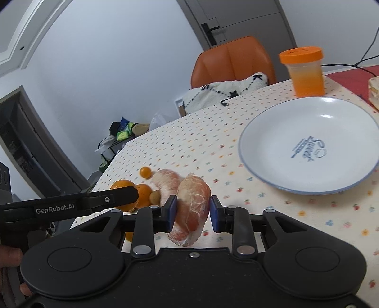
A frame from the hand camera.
<question>What depth does the camera see the empty white plate @ [308, 142] at in feet? Format: JSON</question>
<answer>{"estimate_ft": 0.7}</answer>
<question>dist the empty white plate @ [308, 142] to the peeled pomelo segment @ [191, 208] in feet? Format: JSON</question>
<answer>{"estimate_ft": 0.7}</answer>
<question>I need to know which of the point at [214, 154] and the peeled pomelo segment @ [191, 208] is farther from the camera. Format: JSON</question>
<answer>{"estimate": "point at [214, 154]"}</answer>
<question>Measured from the camera, is the point at [76, 154] farther than the point at [174, 66]? Format: JSON</question>
<answer>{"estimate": true}</answer>
<question>As seen in the photo, which lies farther from the camera: the point at [45, 174] or the point at [235, 195]? Format: JSON</question>
<answer>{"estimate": "point at [45, 174]"}</answer>
<question>Depth ordering question: the point at [100, 85] in front of the point at [58, 175] relative to the camera? Format: JSON</question>
<answer>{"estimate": true}</answer>
